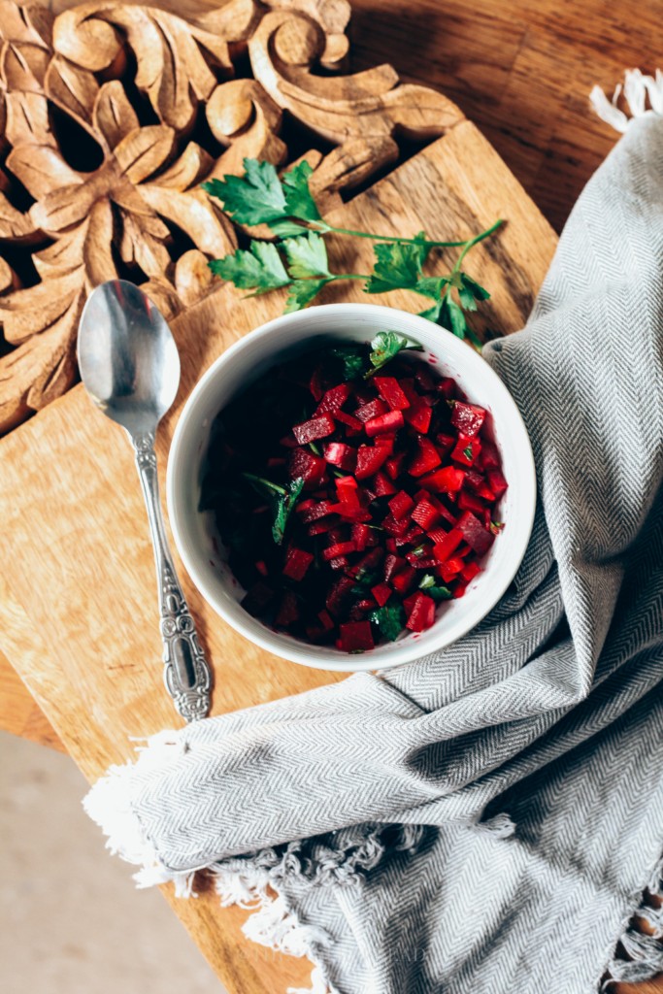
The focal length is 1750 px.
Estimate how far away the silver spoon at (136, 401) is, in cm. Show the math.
Edge pixels: (111, 281), (200, 720)
True size across the line of sight ≈ 18.0 cm
Size in pixels = sqrt((200 - 111)^2 + (720 - 281)^2) = 448 px
Distance = focal length * true size / size in pixels = 1750 * 18.0 / 448 = 70.3 cm
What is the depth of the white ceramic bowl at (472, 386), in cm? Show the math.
Edge pixels: (167, 487), (536, 487)
True size across the line of sight ≈ 13.9 cm
Size in pixels = 536 - 167 = 369 px
Distance = focal length * true size / size in pixels = 1750 * 13.9 / 369 = 65.9 cm
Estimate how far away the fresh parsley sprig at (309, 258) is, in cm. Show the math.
Edge pixels: (206, 183), (484, 240)
True size across the line of sight ≈ 11.4 cm
Size in pixels = sqrt((484 - 206)^2 + (240 - 183)^2) = 284 px
Distance = focal length * true size / size in pixels = 1750 * 11.4 / 284 = 70.2 cm
